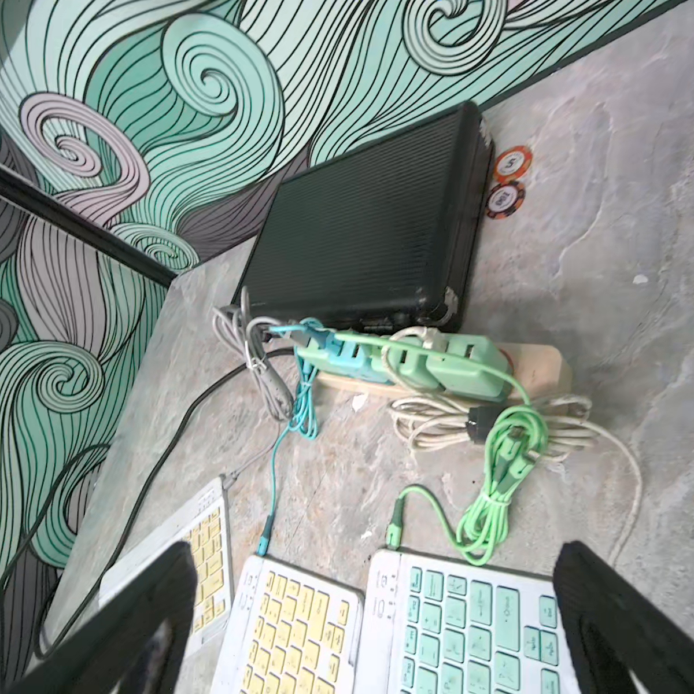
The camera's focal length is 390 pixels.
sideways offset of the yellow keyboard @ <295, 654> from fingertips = 0.059 m to the left
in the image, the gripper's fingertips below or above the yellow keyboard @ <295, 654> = above
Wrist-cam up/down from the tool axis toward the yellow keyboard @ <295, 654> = down
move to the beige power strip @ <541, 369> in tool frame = 0.114 m to the right, 0.043 m down and 0.165 m forward
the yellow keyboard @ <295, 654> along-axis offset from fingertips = 0.109 m
